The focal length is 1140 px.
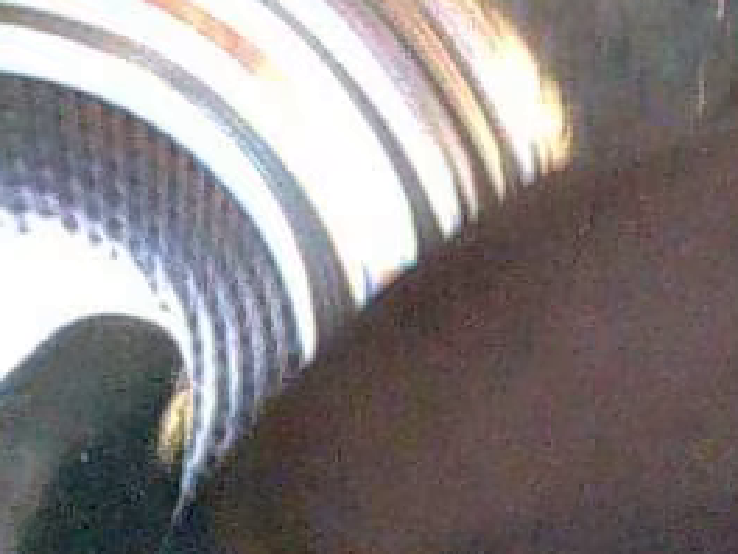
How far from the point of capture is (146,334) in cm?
9.0

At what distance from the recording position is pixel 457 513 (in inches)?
3.29

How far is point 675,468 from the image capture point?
72 mm

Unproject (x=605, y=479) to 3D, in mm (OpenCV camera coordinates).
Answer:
(16, 14, 76)

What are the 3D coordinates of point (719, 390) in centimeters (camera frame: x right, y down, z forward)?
(2.2, 0.7, 7.1)

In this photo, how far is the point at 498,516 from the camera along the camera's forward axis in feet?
0.266

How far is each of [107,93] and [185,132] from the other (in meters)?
0.038

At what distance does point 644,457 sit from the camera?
0.242 ft

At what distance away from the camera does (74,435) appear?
0.240 feet

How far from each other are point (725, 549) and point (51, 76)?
490mm

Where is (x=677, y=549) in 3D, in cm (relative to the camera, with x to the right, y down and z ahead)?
(2.0, 1.8, 7.2)

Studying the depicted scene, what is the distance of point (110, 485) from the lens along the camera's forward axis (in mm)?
76

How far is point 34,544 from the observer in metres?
0.066

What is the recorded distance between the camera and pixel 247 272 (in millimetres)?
545
